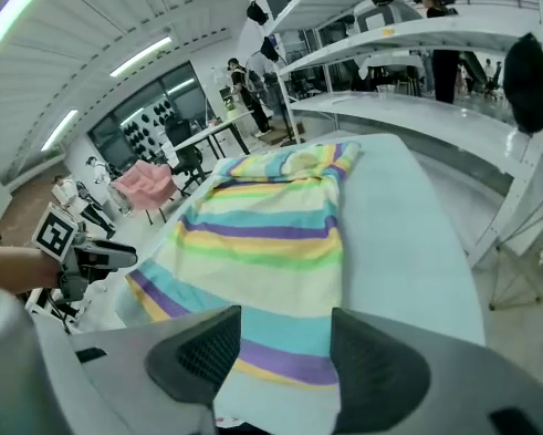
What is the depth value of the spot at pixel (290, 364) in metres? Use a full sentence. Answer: The distance from the camera to the spot at pixel (290, 364) is 0.123 metres.
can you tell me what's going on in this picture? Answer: a gripper is held over a table with a striped cloth spread out on it, in a bright white room with shelves, chairs and a few people in the background.
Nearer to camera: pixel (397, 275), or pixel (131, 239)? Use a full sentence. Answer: Of pixel (397, 275) and pixel (131, 239), the shallower in depth is pixel (397, 275).
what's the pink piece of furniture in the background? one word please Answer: chair
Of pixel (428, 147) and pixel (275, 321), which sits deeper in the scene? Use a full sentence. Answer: For pixel (428, 147) versus pixel (275, 321), the deeper object is pixel (428, 147).
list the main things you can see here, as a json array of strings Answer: ["striped cloth", "table", "gripper fingers", "pink chair", "white shelves", "people", "ceiling lights", "square black and white marker"]
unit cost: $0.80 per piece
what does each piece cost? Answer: $0.80 per piece
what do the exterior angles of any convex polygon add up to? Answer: they always add up to 360 degrees, taking one at each corner.
